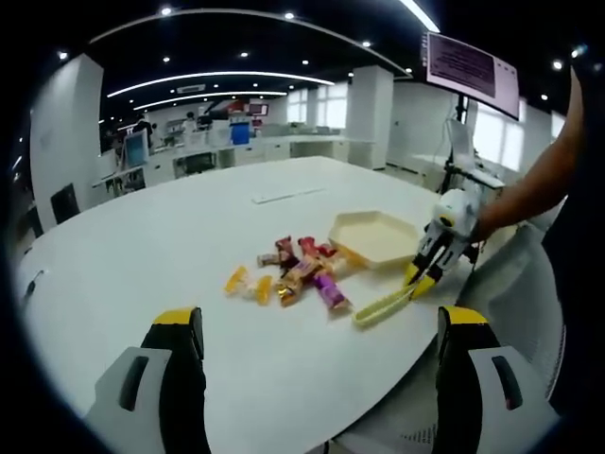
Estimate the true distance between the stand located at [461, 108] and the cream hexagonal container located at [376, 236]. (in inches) Roughly 38.3 inches
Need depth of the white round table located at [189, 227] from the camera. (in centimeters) Roughly 46.3 centimeters
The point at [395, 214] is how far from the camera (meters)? Roughly 0.588 meters
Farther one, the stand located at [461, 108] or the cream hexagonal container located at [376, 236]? The stand
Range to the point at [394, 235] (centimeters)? Roughly 46.5 centimeters
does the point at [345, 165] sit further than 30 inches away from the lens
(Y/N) Y
